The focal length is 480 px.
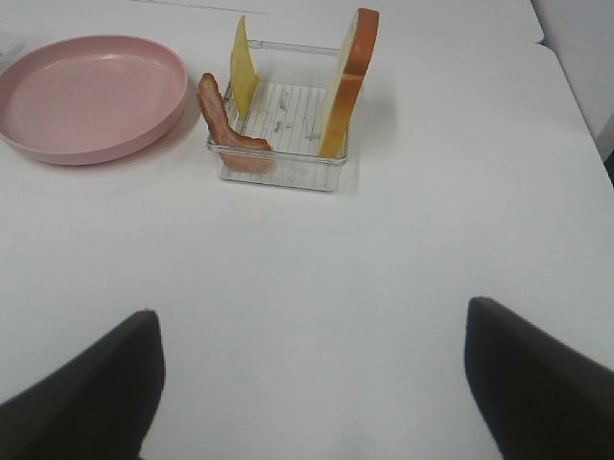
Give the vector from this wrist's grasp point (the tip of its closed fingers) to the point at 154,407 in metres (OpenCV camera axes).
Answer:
(-0.036, 0.015, -0.006)

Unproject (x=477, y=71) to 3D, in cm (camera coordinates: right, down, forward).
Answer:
(21.9, -18.2, 62.1)

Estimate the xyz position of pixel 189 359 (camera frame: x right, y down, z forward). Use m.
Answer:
(-0.087, 0.110, 0.359)

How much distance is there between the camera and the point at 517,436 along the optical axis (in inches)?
3.81

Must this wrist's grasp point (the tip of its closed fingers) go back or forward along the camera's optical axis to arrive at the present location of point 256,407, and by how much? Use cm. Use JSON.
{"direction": "forward", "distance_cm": 21.8}

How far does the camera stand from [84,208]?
44.9cm

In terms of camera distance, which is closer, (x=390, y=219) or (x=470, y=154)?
(x=390, y=219)

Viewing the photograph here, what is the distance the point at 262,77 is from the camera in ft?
1.918

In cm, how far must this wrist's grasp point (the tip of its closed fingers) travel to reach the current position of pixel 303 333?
26.4

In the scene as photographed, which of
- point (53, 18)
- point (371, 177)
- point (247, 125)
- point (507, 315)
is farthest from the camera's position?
point (53, 18)

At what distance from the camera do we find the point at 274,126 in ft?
1.761

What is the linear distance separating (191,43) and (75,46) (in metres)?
0.139

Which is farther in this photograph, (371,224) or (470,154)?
(470,154)

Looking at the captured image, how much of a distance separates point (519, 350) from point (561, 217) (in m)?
0.428

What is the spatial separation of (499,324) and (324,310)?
0.296m

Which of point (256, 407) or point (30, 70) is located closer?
point (256, 407)

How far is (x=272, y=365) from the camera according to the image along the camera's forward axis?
0.359 meters

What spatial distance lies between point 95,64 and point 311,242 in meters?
0.360

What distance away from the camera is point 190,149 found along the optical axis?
505 mm

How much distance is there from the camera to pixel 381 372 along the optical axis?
0.360 metres

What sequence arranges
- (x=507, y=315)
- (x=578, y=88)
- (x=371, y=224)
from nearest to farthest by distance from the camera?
(x=507, y=315) < (x=371, y=224) < (x=578, y=88)

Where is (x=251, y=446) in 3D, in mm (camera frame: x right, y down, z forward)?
(-37, 156, 323)

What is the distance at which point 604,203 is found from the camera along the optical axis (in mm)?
482

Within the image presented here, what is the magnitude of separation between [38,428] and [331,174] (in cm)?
39.8

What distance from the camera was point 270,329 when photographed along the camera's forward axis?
0.378 metres

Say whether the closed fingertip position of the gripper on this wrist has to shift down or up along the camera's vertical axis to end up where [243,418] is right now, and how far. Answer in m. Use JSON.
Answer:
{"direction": "down", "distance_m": 0.111}

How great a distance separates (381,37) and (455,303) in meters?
0.412
